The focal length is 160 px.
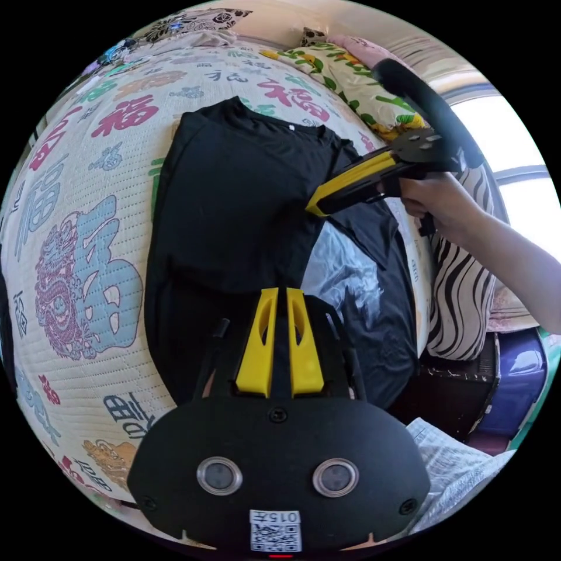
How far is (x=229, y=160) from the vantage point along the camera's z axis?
17.0 cm

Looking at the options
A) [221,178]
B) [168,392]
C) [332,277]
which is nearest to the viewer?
[168,392]

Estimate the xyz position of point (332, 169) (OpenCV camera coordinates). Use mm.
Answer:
(95, -224, 257)

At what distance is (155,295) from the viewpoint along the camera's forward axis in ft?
0.42

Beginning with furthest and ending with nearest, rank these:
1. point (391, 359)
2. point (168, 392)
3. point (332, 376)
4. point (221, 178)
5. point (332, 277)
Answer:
point (391, 359)
point (332, 277)
point (221, 178)
point (168, 392)
point (332, 376)

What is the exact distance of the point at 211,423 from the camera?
4.1 centimetres

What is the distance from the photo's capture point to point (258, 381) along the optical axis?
0.06 m

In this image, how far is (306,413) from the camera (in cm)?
4.6

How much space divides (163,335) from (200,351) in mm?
41

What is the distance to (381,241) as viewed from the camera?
0.30 meters

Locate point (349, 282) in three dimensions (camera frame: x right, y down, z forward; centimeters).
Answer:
(10.7, -0.7, 24.8)

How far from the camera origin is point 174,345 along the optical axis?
134 millimetres

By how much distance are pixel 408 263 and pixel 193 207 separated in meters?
0.52

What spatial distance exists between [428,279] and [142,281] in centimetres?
83.0

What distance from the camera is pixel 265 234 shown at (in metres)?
0.19

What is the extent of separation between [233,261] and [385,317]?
1.014 feet

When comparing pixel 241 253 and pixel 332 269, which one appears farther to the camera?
pixel 332 269

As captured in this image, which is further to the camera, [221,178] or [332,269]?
[332,269]

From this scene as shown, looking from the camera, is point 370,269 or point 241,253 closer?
point 241,253

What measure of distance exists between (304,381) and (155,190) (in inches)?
8.97

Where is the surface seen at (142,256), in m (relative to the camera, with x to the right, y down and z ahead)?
(-0.141, -0.030, 0.128)

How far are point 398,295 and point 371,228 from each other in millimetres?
173

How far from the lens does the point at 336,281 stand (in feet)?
0.77
